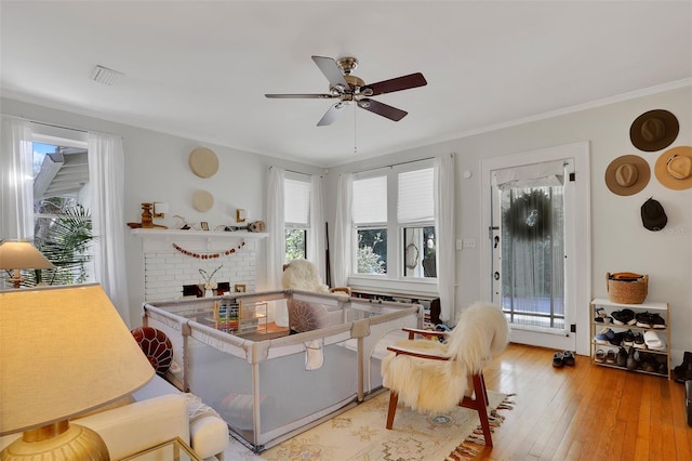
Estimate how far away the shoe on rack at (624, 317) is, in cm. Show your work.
Edge pixels: (610, 314), (635, 314)
Physical size ≈ 24.0 cm
Size in the image = 635 - 610 = 25 px
Focal length ≈ 360 px
Depth = focal length * physical size / size in the image = 360 * 24.0 / 25 = 345.6 cm
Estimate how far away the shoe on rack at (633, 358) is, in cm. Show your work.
Edge pixels: (634, 347), (631, 370)
Physical size ≈ 21.6 cm
Size in the image = sqrt((634 - 631)^2 + (370 - 347)^2) = 23 px
Depth = focal length * physical size / size in the image = 360 * 21.6 / 23 = 338.1 cm
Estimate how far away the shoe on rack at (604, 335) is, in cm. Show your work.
Edge pixels: (594, 337), (614, 336)
Physical size ≈ 19.9 cm
Size in the image = sqrt((614 - 594)^2 + (337 - 336)^2) = 20 px
Depth = focal length * physical size / size in the image = 360 * 19.9 / 20 = 358.2 cm
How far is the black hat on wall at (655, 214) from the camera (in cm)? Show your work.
Edge pixels: (652, 197), (652, 231)
Physical size ≈ 32.5 cm
Size in the image = 231 - 197 = 34 px
Depth = focal length * physical size / size in the image = 360 * 32.5 / 34 = 344.1 cm
